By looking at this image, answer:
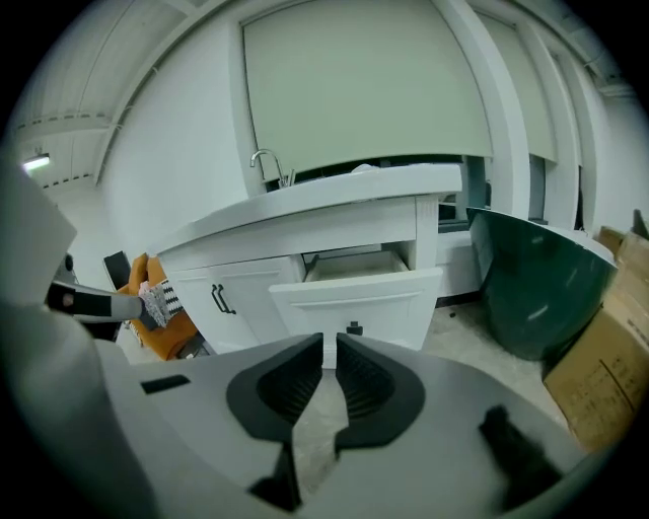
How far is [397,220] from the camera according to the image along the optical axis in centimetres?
29.1

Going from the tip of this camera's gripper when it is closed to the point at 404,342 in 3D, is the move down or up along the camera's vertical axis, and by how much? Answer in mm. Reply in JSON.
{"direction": "down", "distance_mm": 122}

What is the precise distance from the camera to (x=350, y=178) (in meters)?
0.24

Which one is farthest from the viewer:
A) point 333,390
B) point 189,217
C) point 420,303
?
point 189,217

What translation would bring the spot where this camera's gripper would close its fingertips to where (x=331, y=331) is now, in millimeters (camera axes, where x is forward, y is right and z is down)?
(183, 15, 91)

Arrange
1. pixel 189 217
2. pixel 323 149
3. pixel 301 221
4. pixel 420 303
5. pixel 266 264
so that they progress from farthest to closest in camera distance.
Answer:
pixel 189 217 > pixel 323 149 > pixel 266 264 > pixel 301 221 > pixel 420 303

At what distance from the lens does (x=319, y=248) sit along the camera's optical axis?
0.34 m

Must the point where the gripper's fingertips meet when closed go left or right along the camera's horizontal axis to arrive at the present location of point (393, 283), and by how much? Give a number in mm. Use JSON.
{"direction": "right", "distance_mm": 109}

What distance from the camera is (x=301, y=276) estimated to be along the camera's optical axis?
0.40 m

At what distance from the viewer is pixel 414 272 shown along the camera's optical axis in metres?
0.22

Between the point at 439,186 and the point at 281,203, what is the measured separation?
289 millimetres

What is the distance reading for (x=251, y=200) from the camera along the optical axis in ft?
0.91

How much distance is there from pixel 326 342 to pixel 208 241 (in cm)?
42.2

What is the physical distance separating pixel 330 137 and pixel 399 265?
2.741 ft

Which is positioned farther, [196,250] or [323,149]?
[323,149]

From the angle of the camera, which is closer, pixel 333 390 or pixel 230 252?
pixel 230 252

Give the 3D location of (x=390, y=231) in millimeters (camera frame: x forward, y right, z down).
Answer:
(302, 133, -59)

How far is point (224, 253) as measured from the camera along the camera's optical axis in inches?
15.35

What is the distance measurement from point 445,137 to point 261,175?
119.2 centimetres

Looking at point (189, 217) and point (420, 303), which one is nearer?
point (420, 303)

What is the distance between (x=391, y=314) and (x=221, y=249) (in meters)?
0.45

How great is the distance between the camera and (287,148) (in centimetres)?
80.7

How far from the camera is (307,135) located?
0.76m

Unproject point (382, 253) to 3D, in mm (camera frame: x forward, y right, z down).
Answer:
(459, 173, -19)

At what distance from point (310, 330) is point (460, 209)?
1.58m

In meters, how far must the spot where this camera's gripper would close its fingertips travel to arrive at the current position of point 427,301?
0.22

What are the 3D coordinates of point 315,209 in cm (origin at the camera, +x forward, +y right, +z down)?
(29.5, -2.2, -10.1)
